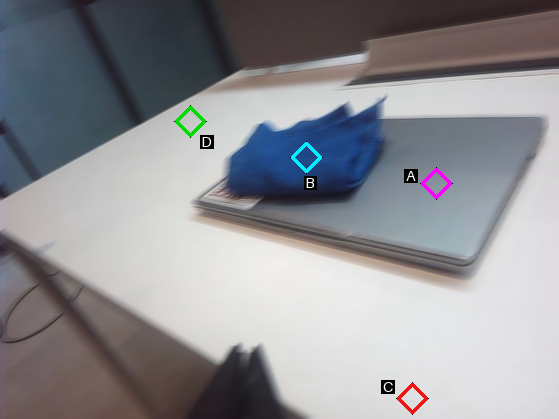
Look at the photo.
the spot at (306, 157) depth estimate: 45 cm
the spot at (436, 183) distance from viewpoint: 36 cm
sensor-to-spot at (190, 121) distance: 89 cm
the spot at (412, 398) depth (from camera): 22 cm
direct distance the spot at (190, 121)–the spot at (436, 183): 66 cm
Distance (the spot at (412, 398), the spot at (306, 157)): 28 cm
